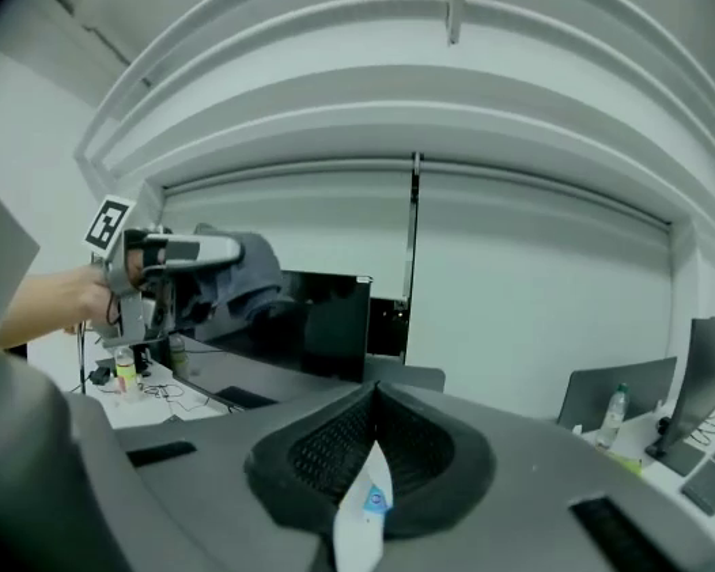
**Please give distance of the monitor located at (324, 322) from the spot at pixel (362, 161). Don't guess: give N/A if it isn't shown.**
29.2 in

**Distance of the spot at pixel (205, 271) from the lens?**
7.7 in

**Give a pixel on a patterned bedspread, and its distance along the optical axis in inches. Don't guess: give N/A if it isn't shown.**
N/A

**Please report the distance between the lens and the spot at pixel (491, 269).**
27.5 in

